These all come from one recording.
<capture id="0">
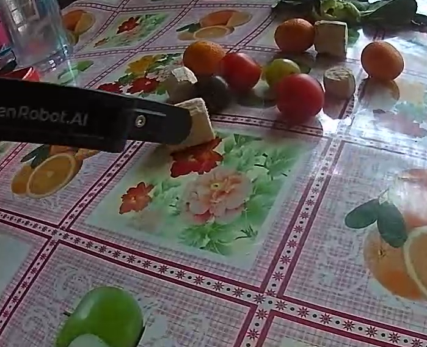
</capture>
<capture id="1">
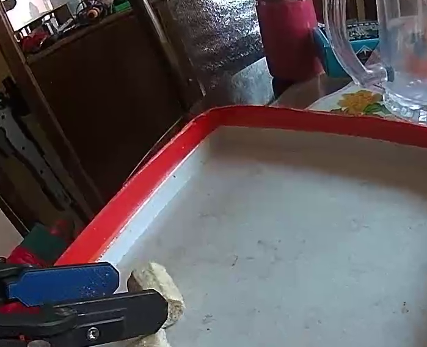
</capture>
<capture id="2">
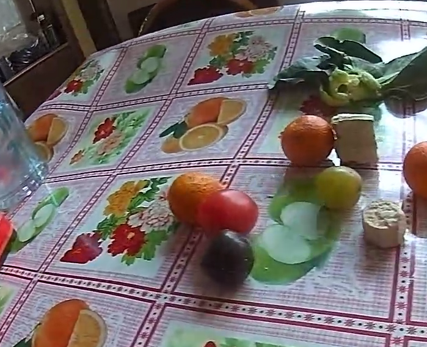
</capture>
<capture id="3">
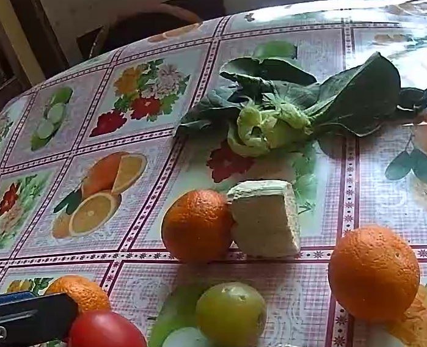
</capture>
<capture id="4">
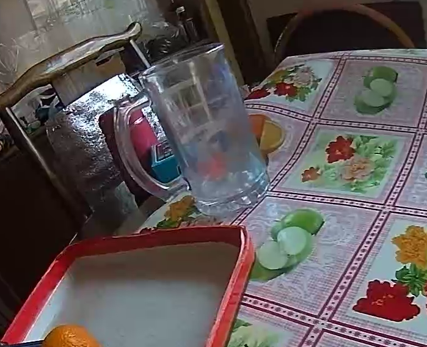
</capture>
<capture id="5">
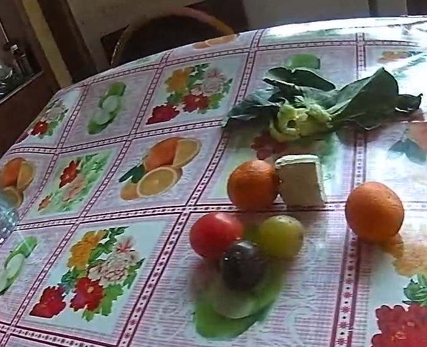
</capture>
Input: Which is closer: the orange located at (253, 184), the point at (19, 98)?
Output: the orange located at (253, 184)
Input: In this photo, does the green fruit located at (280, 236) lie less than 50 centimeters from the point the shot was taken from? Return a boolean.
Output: true
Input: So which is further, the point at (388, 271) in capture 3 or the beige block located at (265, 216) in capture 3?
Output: the beige block located at (265, 216) in capture 3
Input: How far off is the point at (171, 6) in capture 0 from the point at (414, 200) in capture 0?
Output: 43.8 centimeters
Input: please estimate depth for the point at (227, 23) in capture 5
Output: 162.2 centimeters
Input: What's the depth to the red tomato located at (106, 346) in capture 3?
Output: 12.9 centimeters
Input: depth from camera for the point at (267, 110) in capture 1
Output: 26.6 centimeters
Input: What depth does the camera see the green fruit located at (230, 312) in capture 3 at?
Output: 12.6 centimeters
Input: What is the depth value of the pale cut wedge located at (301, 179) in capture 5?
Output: 23.3 centimeters
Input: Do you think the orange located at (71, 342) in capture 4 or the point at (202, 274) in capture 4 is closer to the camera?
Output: the orange located at (71, 342) in capture 4
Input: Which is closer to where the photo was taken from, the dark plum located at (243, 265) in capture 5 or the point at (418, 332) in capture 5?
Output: the point at (418, 332) in capture 5
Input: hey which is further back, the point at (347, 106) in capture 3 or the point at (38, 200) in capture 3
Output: the point at (38, 200) in capture 3
